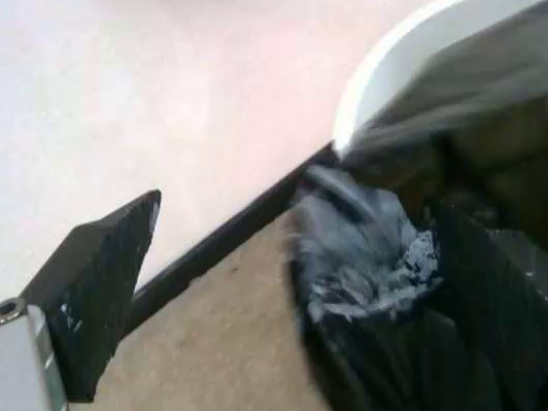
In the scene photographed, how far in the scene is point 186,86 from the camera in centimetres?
42.5

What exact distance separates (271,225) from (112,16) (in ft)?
1.129

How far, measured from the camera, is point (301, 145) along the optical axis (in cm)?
55.2

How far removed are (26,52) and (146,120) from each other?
13.4 cm

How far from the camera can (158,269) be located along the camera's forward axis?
0.547 m

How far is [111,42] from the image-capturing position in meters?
0.365

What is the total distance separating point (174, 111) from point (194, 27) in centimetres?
8.6

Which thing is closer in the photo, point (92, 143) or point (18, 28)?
point (18, 28)

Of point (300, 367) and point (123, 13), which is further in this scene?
point (300, 367)

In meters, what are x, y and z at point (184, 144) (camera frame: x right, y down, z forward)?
(-0.124, -0.064, 0.462)

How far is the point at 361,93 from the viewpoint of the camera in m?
0.266

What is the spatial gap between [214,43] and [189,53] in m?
0.033

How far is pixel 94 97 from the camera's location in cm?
38.4

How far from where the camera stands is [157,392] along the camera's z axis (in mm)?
501

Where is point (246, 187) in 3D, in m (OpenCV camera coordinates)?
(-0.044, -0.021, 0.545)

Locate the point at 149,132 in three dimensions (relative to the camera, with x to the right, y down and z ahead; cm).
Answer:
(-16.3, -7.2, 43.3)

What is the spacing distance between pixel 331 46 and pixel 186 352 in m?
0.412

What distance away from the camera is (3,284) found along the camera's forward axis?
442 millimetres

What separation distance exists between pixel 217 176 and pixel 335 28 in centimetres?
23.6

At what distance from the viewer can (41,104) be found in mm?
363

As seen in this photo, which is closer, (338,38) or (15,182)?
(15,182)
